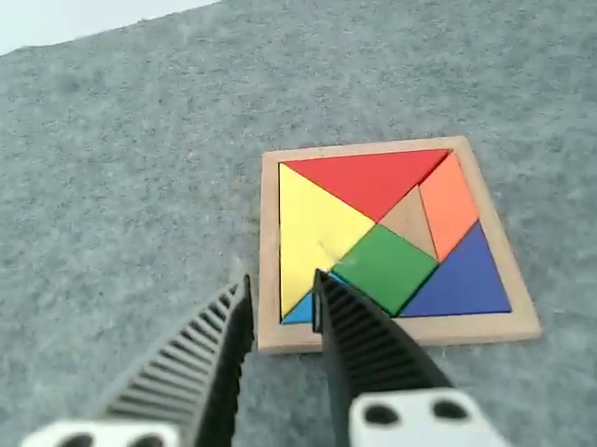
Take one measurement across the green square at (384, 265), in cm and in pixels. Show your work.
Real size ≈ 3.5 cm
Edges: (357, 245), (416, 289)
Size in the image = √((416 − 357)² + (289 − 245)²) = 74 px
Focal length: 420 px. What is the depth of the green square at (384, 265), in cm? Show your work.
Distance = focal length × real size ÷ size in the image = 420 × 3.5 ÷ 74 = 19.9 cm
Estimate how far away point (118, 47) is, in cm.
35.4
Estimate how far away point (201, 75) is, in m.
0.320
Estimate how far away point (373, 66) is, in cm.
31.1
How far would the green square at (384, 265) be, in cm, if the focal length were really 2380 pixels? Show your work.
Distance = focal length × real size ÷ size in the image = 2380 × 3.5 ÷ 74 = 112.6 cm
